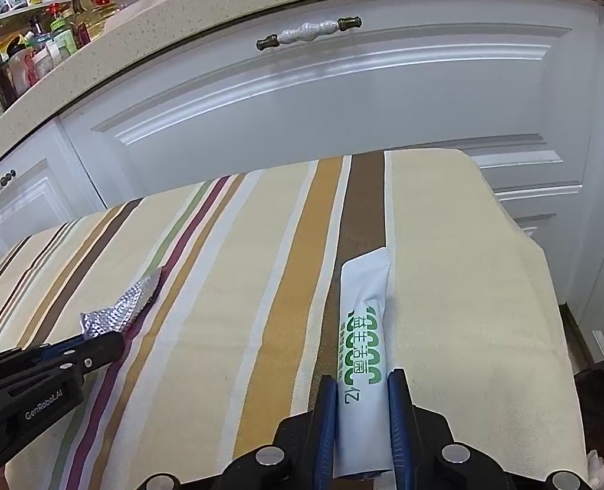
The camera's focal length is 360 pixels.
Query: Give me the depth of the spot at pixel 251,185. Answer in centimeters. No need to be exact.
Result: 33 centimetres
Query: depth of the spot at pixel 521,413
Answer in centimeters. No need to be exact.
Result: 11 centimetres
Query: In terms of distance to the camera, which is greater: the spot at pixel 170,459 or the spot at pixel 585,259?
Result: the spot at pixel 585,259
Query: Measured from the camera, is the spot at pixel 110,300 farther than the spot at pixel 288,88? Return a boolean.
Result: false
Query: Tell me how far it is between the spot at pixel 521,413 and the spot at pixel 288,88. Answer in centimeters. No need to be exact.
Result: 42 centimetres
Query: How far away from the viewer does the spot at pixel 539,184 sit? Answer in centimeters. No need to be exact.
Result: 47 centimetres
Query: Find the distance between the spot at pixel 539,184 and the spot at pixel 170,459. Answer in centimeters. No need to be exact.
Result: 57 centimetres
